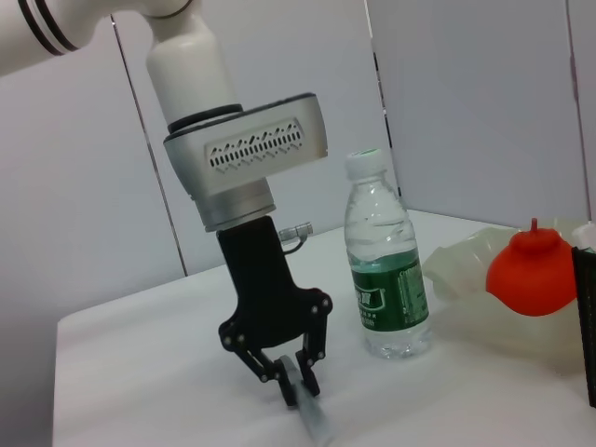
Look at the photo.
How wide is the bottle, for grasping purposes in cm? Digits only.
=> 6.0
What's the biggest dimension of the bottle in cm? Digits only.
=> 17.9
What's the camera's distance to the bottle in cm? Digits only.
=> 46.9
